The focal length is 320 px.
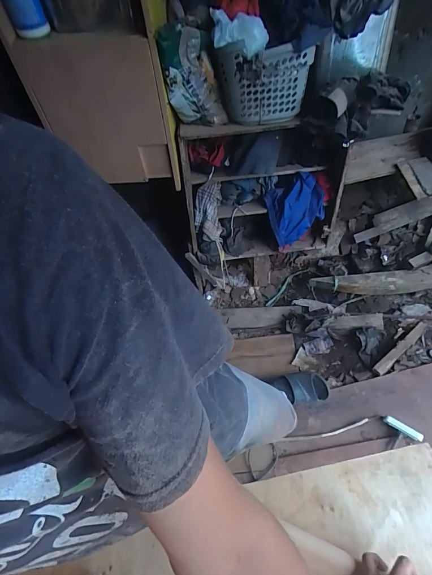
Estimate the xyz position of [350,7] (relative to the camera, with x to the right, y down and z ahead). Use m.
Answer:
(0.361, -0.754, 0.871)

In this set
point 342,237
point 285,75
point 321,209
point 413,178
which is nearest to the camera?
point 285,75

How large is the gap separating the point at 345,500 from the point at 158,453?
455 mm

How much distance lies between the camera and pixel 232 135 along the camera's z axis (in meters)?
1.144

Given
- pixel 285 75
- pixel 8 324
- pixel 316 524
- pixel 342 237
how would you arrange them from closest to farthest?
pixel 8 324 < pixel 316 524 < pixel 285 75 < pixel 342 237

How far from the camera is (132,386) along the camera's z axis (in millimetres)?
161

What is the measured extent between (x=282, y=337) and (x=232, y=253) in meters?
0.442

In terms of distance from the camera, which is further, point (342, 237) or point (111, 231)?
point (342, 237)

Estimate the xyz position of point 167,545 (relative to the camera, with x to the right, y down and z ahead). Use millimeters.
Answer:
(-31, 167, 210)

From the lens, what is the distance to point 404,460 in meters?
0.508

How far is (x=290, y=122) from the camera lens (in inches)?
42.38

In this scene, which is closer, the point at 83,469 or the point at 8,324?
the point at 8,324

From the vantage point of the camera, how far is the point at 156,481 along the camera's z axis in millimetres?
182

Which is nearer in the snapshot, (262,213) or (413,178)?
(413,178)

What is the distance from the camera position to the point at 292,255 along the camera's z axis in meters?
1.597

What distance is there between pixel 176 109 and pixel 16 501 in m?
1.177

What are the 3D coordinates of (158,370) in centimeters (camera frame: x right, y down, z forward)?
(-3.0, 4.3, 16.8)

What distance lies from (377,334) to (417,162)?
0.668m

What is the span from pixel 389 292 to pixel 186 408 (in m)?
1.383

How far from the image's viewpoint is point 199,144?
4.127 feet

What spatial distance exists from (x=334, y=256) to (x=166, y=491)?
147.7 cm

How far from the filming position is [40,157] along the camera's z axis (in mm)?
128

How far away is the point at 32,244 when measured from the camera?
0.118m
